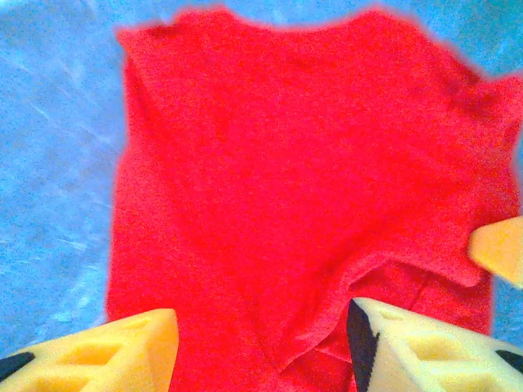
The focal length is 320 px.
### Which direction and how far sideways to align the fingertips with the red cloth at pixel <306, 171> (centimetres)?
Approximately 3.1 centimetres to the right.

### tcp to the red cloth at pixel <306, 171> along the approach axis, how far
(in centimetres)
14.8 centimetres from the fingertips.

